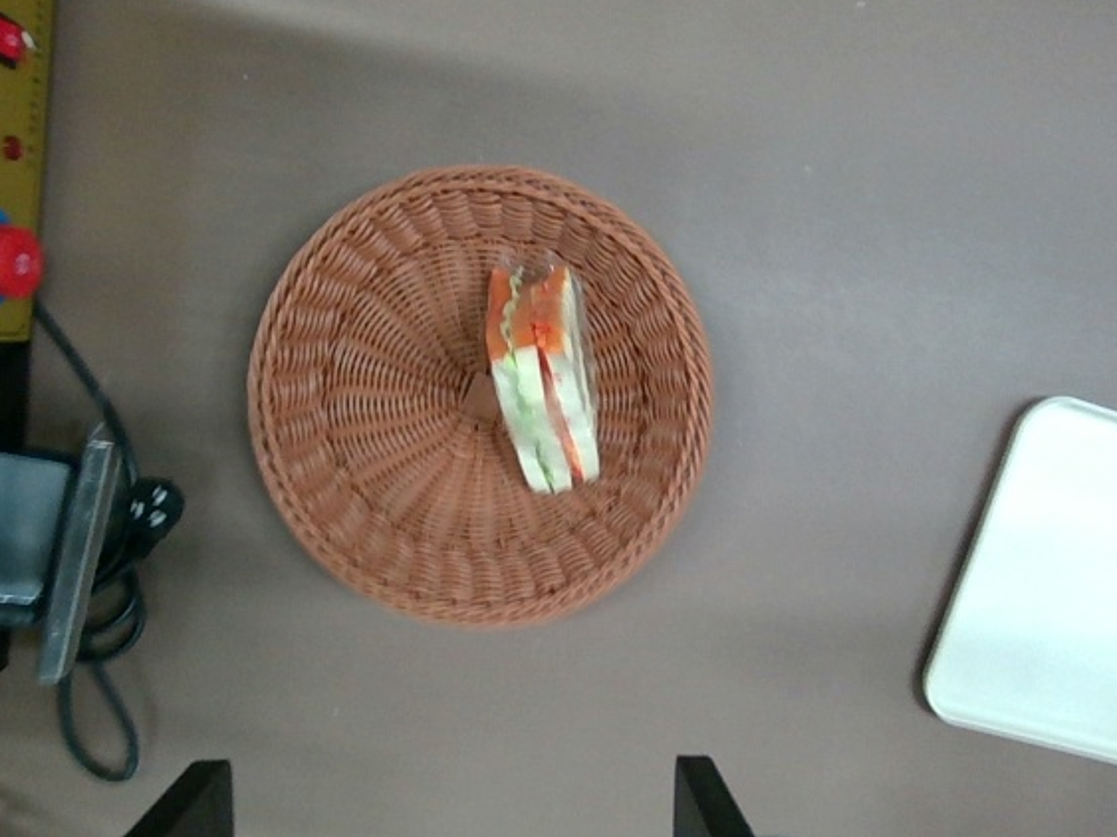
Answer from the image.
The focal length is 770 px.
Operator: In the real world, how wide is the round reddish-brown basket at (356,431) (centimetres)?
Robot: 28.7 cm
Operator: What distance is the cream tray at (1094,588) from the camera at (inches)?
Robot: 23.5 in
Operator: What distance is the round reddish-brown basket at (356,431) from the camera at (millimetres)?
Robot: 512 mm
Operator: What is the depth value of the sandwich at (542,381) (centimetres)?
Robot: 42.1 cm
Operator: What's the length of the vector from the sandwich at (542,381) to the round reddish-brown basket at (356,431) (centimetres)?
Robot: 15.7 cm
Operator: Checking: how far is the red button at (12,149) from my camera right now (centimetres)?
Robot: 43.8 cm
